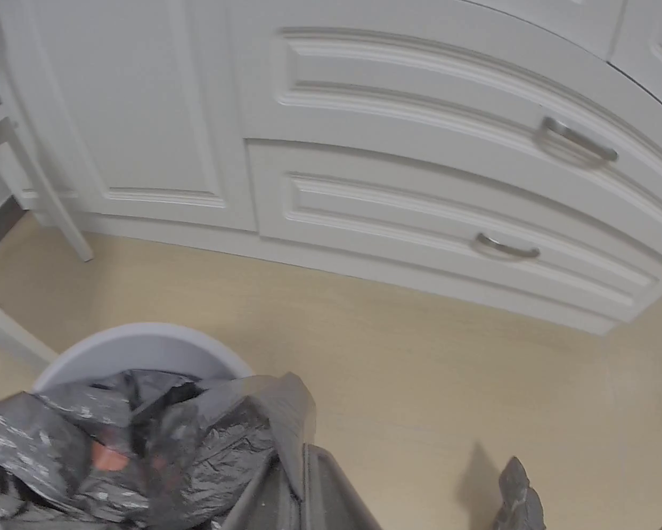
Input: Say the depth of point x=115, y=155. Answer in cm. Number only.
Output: 38.9
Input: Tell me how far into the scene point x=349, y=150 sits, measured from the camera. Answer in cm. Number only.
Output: 34.4
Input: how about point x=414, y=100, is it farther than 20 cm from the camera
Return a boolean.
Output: True
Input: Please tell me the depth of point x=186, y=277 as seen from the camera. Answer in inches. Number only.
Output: 20.2
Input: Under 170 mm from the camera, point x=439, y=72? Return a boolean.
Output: False
